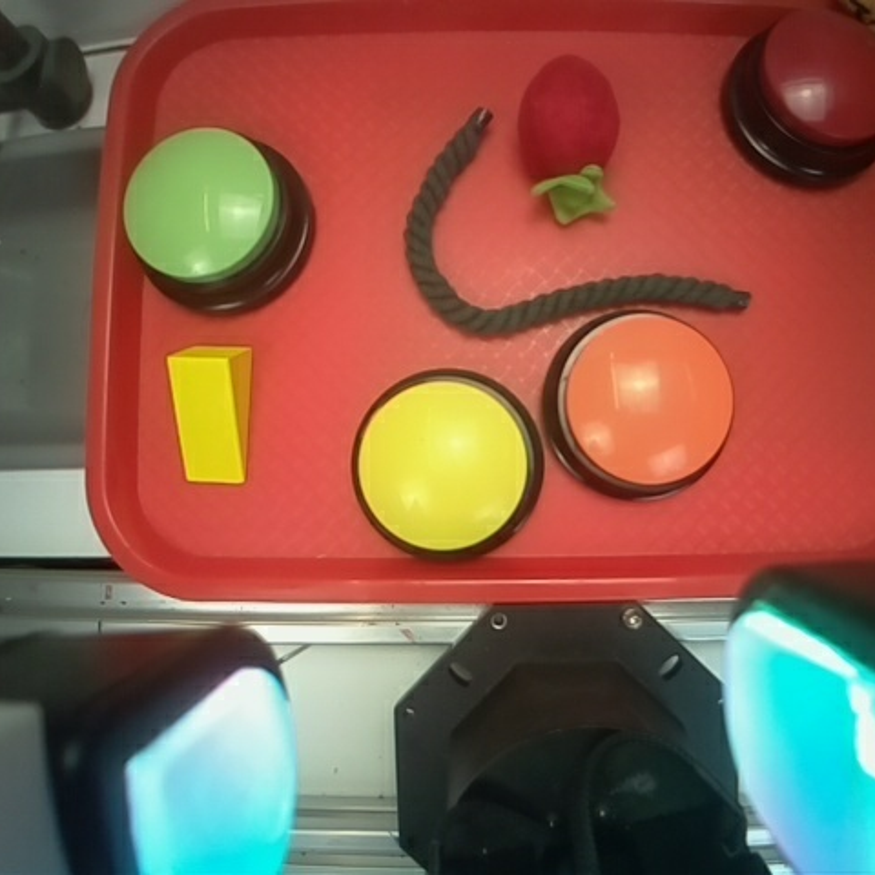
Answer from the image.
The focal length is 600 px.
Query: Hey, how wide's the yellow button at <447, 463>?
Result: approximately 7.9cm
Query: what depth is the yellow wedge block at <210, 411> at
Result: approximately 26.5cm
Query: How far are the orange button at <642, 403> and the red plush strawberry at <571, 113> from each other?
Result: approximately 12.7cm
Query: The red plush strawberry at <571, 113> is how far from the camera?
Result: approximately 25.1cm
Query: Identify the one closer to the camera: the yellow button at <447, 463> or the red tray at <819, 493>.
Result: the yellow button
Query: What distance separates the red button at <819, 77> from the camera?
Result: approximately 26.0cm
